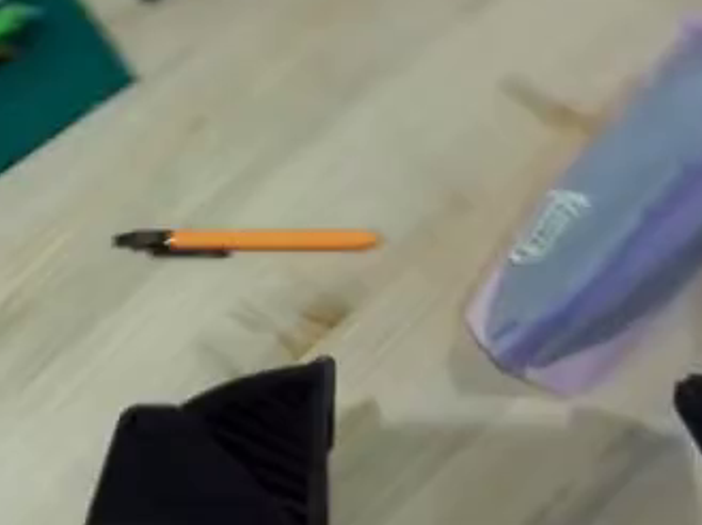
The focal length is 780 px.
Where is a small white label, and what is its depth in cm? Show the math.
Location: (566, 203)
Opposite edges: (511, 261), (577, 192)
Apparent size = √((577 - 511)² + (261 - 192)²) = 95 px
Physical size ≈ 4.1 cm
Depth = focal length × physical size / apparent size = 780 × 4.1 / 95 = 33.7 cm
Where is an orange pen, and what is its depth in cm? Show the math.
Location: (216, 244)
Opposite edges: (116, 245), (378, 242)
Apparent size = √((378 - 116)² + (245 - 242)²) = 262 px
Physical size ≈ 14.4 cm
Depth = focal length × physical size / apparent size = 780 × 14.4 / 262 = 42.9 cm
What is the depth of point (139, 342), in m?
0.417
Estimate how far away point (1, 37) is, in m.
0.453
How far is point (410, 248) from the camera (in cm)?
41.0
